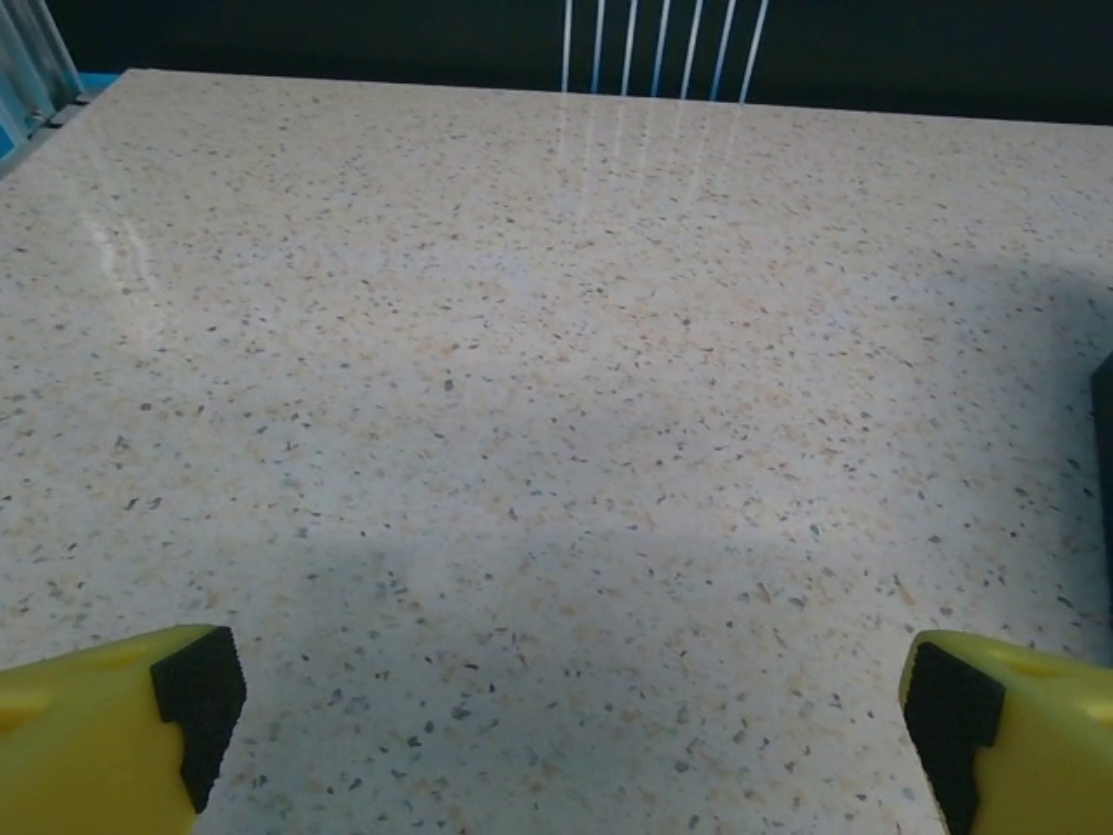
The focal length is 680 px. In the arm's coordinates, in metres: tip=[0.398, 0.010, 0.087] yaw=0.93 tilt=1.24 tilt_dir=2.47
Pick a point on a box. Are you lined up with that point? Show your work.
Box: pixel (1103, 453)
Spot straight below the gripper: (543, 812)
Error right in the image: about 0.185 m
Error up in the image: about 0.109 m
Image right, in the arm's axes = (cos(yaw), sin(yaw)) = (cos(0.93), sin(0.93)) = (0.598, 0.802)
Image up, in the arm's axes = (-sin(yaw), cos(yaw)) = (-0.802, 0.598)
Move = error right * image right + error up * image up = 0.185 * (0.598, 0.802) + 0.109 * (-0.802, 0.598) = (0.023, 0.214) m
Goal = tip + move = (0.398, 0.010) + (0.023, 0.214) = (0.421, 0.224) m
Length of the move = sqrt(0.023^2 + 0.214^2) = 0.215 m
Lined up (within 0.02 m)? 0.215 >= 0.02, so no
